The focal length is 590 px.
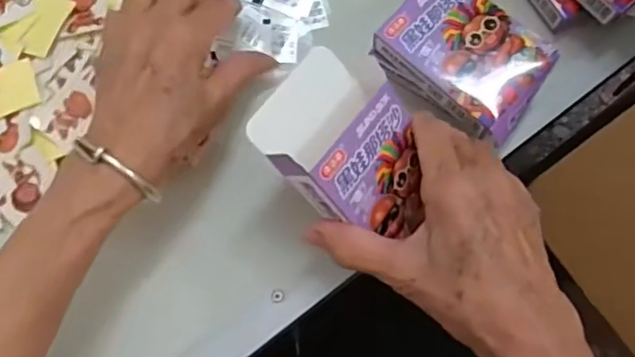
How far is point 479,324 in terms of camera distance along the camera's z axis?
26.6 centimetres

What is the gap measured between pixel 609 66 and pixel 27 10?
385 mm

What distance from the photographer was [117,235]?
375mm

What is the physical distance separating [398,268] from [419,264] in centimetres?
1.1

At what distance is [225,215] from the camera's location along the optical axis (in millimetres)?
377

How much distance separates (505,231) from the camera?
27.6cm

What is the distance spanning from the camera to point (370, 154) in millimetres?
301

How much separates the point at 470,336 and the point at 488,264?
0.108ft

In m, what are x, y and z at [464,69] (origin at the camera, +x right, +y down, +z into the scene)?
(0.087, -0.065, 0.336)

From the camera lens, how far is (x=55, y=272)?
29.0 centimetres

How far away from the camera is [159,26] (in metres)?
0.315

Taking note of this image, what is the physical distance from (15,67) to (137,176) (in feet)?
0.465

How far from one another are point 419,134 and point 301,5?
0.492 ft

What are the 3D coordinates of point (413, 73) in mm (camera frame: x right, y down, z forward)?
(60, -65, 350)

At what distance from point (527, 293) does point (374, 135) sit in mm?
105

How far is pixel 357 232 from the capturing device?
0.997ft

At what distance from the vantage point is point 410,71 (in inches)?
13.80

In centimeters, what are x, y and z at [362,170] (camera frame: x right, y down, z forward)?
(2.4, -0.5, 29.9)
